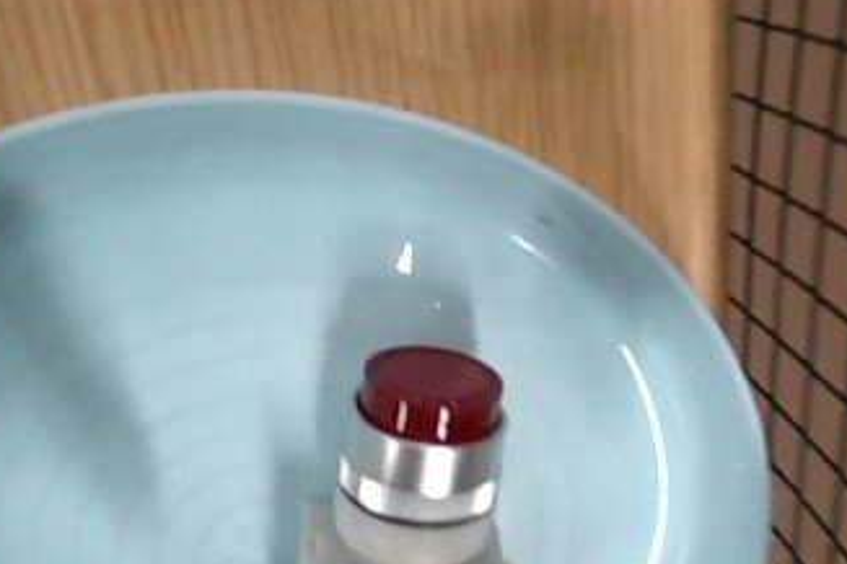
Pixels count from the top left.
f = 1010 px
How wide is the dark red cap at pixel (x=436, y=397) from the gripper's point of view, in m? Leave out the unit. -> 0.023
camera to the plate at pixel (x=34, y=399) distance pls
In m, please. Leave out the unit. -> 0.169
